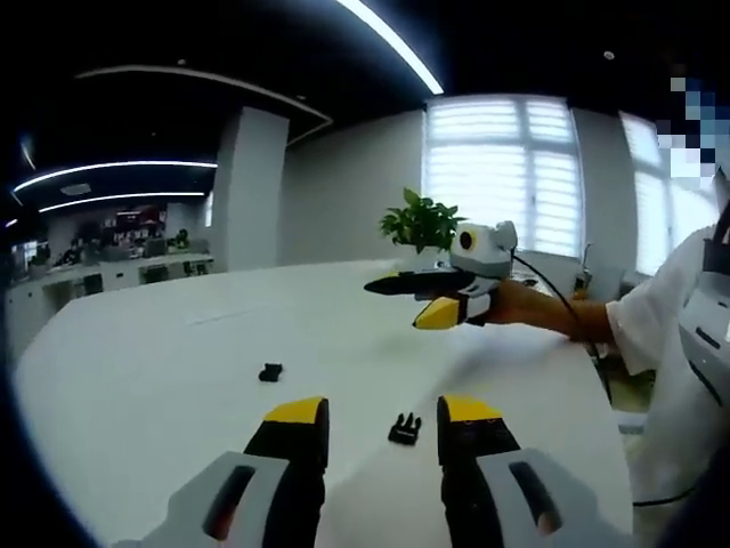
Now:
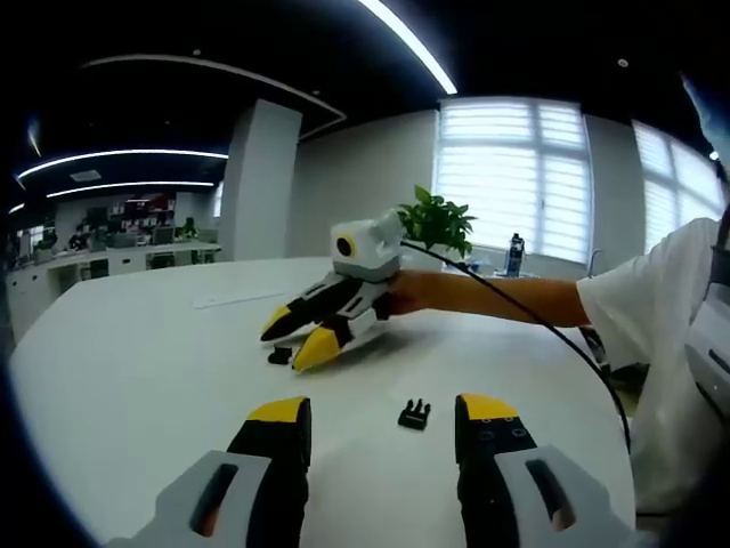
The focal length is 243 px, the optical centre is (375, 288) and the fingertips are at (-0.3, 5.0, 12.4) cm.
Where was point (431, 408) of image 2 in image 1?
[422, 422]
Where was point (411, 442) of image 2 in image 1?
[402, 458]
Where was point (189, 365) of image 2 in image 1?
[186, 384]
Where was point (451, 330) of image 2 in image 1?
[443, 337]
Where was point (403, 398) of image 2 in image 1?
[394, 412]
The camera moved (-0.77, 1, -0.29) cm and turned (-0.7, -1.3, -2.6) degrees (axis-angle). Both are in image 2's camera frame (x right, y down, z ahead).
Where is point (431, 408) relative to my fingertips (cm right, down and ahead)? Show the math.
Match in image 1: (422, 422)
Lens distortion: too large to triangulate
Depth ≈ 17.6 cm
Right of the camera ≈ 4.5 cm
Down from the camera ≈ 9.7 cm
From the fingertips = (right, down, depth) − fingertips = (4.5, 9.7, 17.6) − (-0.3, 5.0, 12.4) = (4.8, 4.7, 5.2) cm
Would the fingertips close on that exact spot? no
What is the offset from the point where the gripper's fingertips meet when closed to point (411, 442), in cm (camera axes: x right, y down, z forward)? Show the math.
Match in image 1: (402, 458)
Lens distortion: too large to triangulate
Depth ≈ 13.8 cm
Right of the camera ≈ 2.4 cm
Down from the camera ≈ 10.3 cm
From the fingertips = (right, down, depth) − fingertips = (2.4, 10.3, 13.8) − (-0.3, 5.0, 12.4) = (2.7, 5.3, 1.4) cm
Would the fingertips close on that exact spot? no
